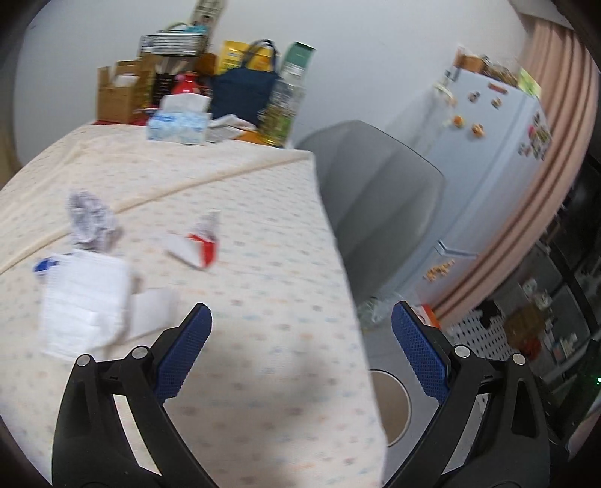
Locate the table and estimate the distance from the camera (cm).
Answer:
(263, 233), 31.6 cm

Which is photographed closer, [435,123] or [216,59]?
[216,59]

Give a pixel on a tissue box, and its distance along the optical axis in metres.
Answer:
(178, 126), 0.388 metres

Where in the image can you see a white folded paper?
(82, 300)

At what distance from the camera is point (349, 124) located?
0.661m

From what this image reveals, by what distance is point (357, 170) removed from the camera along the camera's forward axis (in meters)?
0.651

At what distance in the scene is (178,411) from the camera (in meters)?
0.124

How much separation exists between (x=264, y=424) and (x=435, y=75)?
143.4 centimetres

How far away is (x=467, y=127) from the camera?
75.6cm

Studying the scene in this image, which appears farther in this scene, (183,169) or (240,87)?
(240,87)

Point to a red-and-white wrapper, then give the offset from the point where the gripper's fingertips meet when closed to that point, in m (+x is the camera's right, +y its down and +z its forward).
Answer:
(195,248), offset (-0.107, -0.027, 0.090)

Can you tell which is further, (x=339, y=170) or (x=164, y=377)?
(x=339, y=170)

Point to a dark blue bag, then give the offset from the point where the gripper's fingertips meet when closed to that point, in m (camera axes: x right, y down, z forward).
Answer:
[244,94], offset (-0.160, -0.457, 0.426)

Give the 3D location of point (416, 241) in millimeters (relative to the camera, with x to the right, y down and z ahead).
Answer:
(261, 2, 474)

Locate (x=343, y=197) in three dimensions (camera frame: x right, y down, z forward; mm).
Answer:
(128, -130, 678)

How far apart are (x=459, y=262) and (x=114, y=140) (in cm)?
147.6

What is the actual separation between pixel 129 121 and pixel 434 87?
4.333 feet

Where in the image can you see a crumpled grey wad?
(90, 218)

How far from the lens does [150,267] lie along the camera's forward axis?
0.209 meters

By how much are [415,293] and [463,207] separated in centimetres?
54.8

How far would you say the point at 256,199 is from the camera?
371 mm

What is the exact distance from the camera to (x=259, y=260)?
0.277 m

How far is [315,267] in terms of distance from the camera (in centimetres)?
30.3
